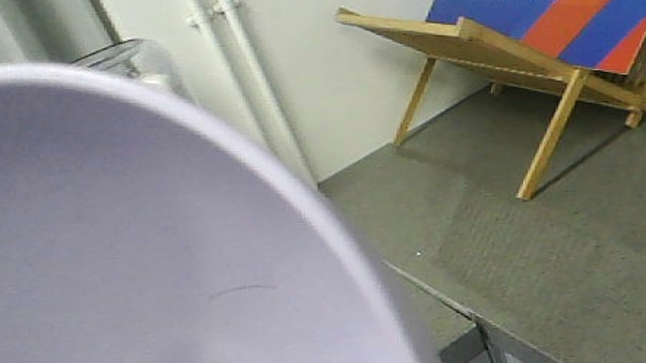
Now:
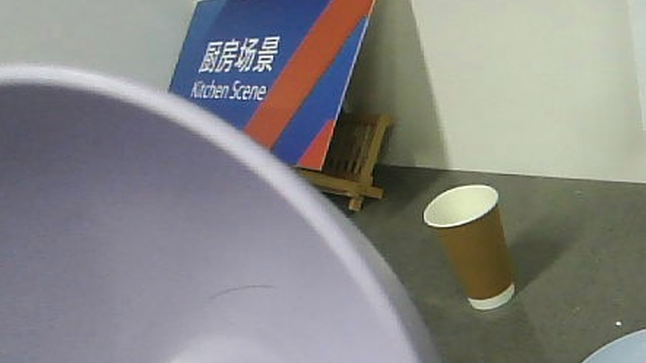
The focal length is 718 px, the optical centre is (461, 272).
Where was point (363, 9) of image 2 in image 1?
out of view
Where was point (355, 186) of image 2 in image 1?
[638, 100]
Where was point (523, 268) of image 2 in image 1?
out of view
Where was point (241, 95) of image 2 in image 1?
out of view
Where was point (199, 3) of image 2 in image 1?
out of view
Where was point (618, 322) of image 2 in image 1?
out of view
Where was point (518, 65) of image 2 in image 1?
out of view
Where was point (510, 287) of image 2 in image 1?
out of view
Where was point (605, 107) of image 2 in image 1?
out of view
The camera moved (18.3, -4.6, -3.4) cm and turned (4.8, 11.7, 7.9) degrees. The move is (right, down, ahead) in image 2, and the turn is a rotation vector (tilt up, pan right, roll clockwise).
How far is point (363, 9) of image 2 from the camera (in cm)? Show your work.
Match in image 1: out of view, so can't triangulate
Estimated depth ≈ 103.2 cm
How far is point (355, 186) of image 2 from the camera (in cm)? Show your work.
Match in image 1: (638, 100)
Lens distortion: small
With the camera's turn undone = (638, 100) rotated by (-4.8, -11.7, -7.9) degrees = (467, 154)
Parallax in x = 467 − 355 = 112 px
Pixels from centre = 467 − 461 = 6 px
Depth = (focal length × move right − pixels from centre × move ahead) ÷ parallax = (718 × 18.3 − 6 × (-3.4)) ÷ 112 = (13139.4 − (-20.4)) ÷ 112 = 13159.8 ÷ 112 = 117.5 cm
